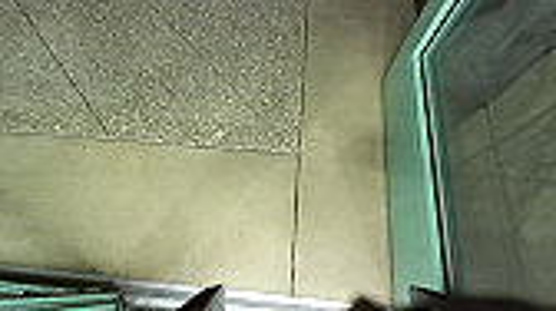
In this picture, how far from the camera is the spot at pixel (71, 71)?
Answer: 1081 millimetres
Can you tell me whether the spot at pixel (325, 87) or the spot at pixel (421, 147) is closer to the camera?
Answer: the spot at pixel (421, 147)
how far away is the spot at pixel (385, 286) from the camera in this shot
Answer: 969 millimetres
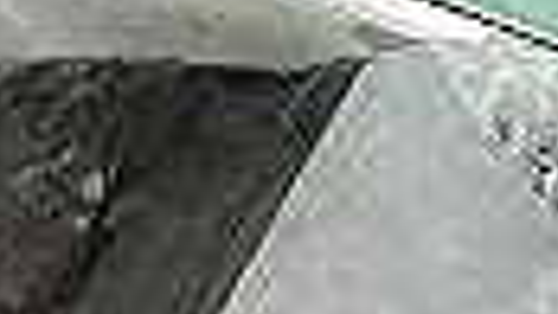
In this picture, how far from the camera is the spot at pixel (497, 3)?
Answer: 957 millimetres
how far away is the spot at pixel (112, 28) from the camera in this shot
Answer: 726 millimetres
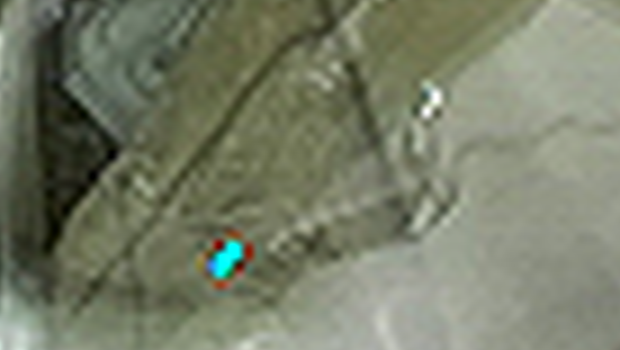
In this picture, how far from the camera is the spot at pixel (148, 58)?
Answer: 1311 millimetres
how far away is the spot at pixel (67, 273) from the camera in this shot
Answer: 1091 millimetres
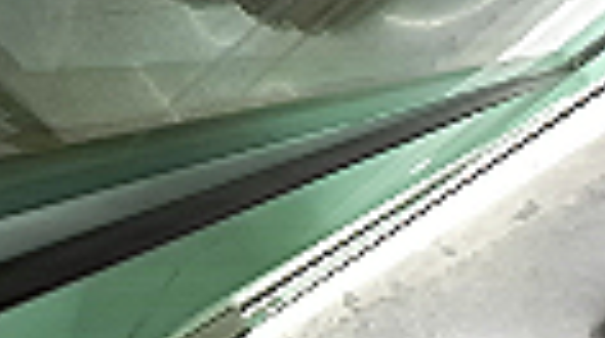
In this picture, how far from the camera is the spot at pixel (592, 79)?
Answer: 692 millimetres
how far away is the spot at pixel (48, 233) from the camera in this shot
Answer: 137 millimetres
